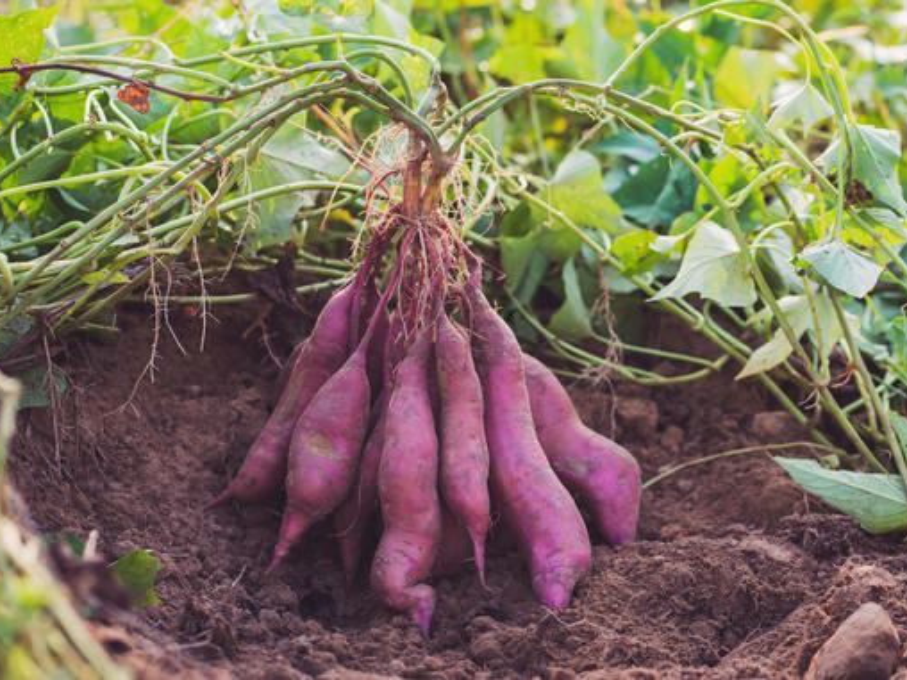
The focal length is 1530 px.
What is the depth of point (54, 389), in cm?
86.4
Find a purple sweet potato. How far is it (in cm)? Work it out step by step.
Pixel: (524, 463)
Edges: (474, 281), (566, 602)
Size in the image = sqrt((566 - 474)^2 + (602 - 281)^2) = 334 px
Physical size ≈ 18.7 cm
Depth = focal length * physical size / size in the image = 1530 * 18.7 / 334 = 85.7 cm
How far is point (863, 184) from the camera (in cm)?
88.3
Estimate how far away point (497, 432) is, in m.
0.869
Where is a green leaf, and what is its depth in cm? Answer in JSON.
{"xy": [856, 495], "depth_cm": 88.8}
